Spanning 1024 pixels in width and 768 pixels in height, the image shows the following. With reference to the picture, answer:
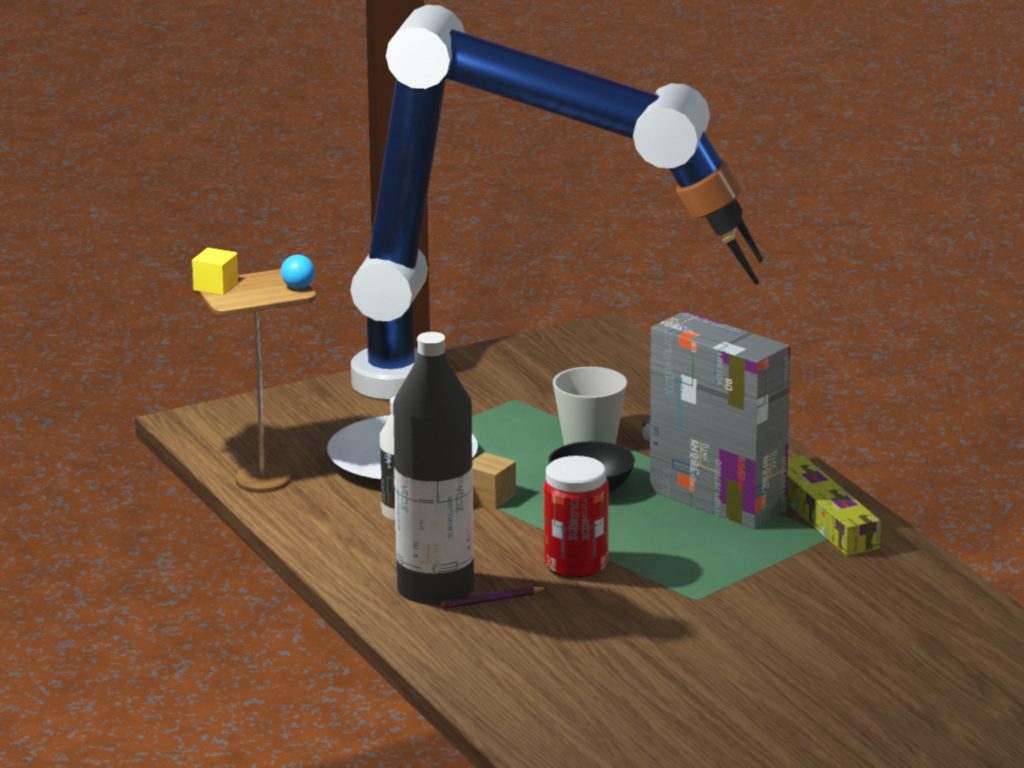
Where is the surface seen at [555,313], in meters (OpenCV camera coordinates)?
(0.080, -0.129, 7.231)

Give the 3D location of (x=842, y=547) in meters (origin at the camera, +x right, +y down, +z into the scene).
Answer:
(0.383, 0.189, 4.575)

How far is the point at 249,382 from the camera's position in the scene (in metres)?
6.965

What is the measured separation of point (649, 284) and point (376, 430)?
2.540 metres

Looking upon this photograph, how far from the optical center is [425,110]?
481.8 centimetres

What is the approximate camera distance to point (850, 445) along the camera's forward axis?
22.022ft

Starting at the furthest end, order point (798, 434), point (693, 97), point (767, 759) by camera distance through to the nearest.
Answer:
point (798, 434) > point (693, 97) > point (767, 759)

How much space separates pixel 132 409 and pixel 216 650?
903 millimetres

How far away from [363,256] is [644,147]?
2.770 metres

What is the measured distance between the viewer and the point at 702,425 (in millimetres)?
4633

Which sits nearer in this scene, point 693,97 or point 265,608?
point 693,97

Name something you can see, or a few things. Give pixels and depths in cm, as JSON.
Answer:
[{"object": "bottle", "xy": [433, 479], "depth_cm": 440.2}, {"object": "box", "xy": [719, 418], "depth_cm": 461.2}]

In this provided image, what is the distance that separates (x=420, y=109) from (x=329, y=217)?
112.49 inches

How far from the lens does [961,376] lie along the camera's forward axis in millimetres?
6965

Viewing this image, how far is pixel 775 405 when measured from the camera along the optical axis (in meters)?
4.595

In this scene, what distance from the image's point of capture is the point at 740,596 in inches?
176.39

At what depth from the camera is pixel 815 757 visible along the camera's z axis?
4149 millimetres

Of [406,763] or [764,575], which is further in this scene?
[406,763]
